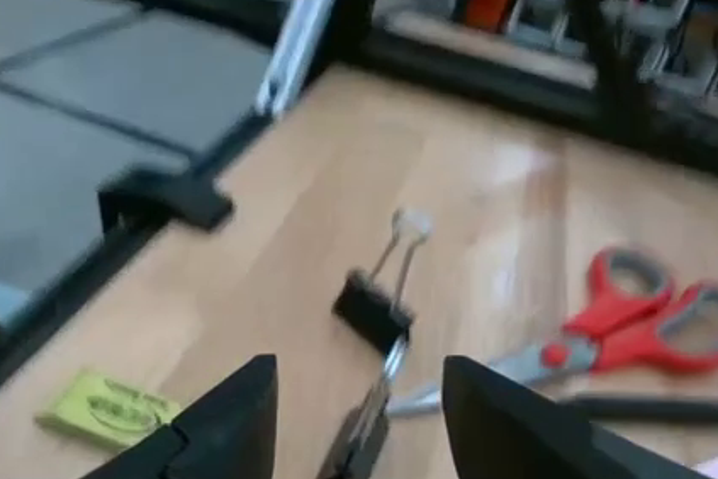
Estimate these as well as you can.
which way should the gripper go, right or left, to line up with the scissors at [644, 321]?
right

with the scissors at [644, 321] as reference, is the binder clip at [357, 450] up or down in the image
down

Seen from the camera, does the binder clip at [357, 450] appear closer or farther than the scissors at [644, 321]?
closer

Which direction, right or left, gets the scissors at [644, 321] over to the binder clip at [357, 450]?
left

